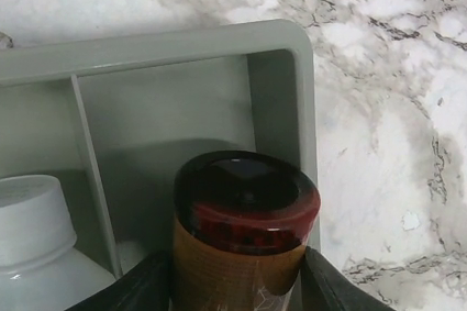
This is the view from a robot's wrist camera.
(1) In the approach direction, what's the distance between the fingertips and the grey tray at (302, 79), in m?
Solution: Around 0.040 meters.
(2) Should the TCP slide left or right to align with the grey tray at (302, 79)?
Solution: Right.
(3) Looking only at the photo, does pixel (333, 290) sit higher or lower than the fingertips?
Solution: Lower.
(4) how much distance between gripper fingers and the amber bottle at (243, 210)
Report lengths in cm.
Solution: Around 3.2 centimeters.
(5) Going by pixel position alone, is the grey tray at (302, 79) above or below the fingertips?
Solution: Above.
